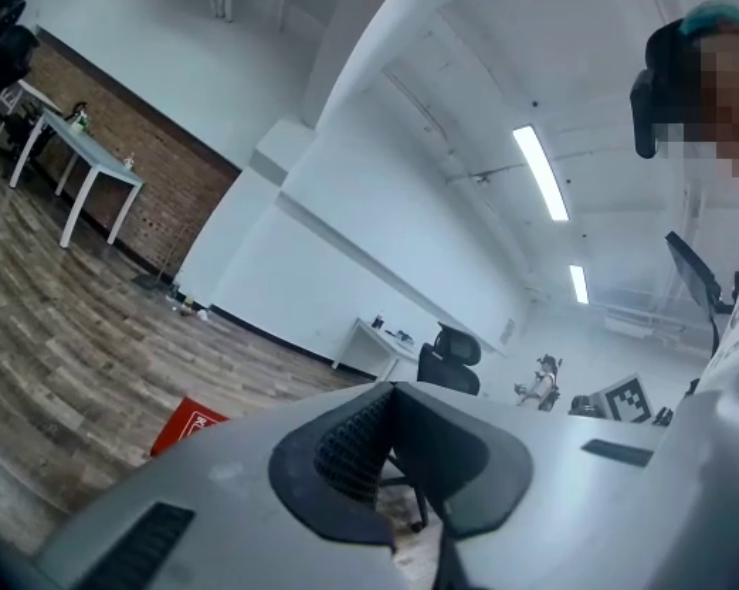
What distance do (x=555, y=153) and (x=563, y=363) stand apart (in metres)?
4.137

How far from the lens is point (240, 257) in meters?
2.070

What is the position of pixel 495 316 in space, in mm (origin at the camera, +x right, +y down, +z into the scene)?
(2538, 479, 3911)

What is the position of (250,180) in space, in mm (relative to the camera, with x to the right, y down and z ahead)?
(-1170, -1076, 1783)

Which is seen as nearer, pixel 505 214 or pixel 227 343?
pixel 227 343

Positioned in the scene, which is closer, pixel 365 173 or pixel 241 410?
pixel 241 410

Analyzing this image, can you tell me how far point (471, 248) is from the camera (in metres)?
3.204

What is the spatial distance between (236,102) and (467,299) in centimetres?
414.4

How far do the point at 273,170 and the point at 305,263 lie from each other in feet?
3.364

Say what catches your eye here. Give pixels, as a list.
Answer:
- box (186,426)

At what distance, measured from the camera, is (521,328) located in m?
4.514

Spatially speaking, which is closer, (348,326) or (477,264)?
(348,326)

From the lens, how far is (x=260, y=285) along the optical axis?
2.219 metres

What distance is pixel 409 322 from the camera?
3140mm

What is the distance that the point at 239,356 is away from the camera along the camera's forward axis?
5.554 ft

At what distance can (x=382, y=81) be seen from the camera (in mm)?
1773

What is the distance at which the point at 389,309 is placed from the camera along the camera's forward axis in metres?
2.951

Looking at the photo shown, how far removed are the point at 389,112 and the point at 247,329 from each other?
311.0cm
